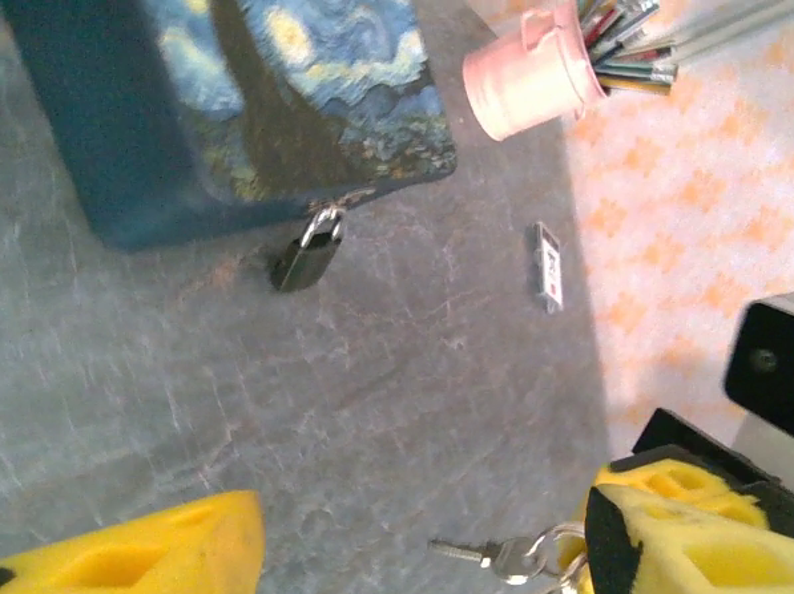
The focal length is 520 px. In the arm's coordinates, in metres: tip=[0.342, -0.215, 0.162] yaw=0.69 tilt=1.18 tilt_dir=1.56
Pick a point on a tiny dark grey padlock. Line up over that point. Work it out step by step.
Tiny dark grey padlock: pixel (305, 261)
Spot straight below the gripper: (52, 511)
Error right in the picture ≈ 0.078 m
Error up in the picture ≈ 0.115 m
Picture right, in the arm's axes = (cos(yaw), sin(yaw)) = (cos(0.69), sin(0.69)) = (0.771, 0.637)
Picture up, in the arm's axes = (-sin(yaw), cos(yaw)) = (-0.637, 0.771)
Move = error right · picture right + error up · picture up = 0.078 · (0.771, 0.637) + 0.115 · (-0.637, 0.771) = (-0.013, 0.138) m
Target = tip + move = (0.342, -0.215) + (-0.013, 0.138) = (0.329, -0.077) m
Distance to move = √((-0.013)² + 0.138²) = 0.139 m
Lined up before moving (within 0.02 m)? 0.139 ≥ 0.02, so no
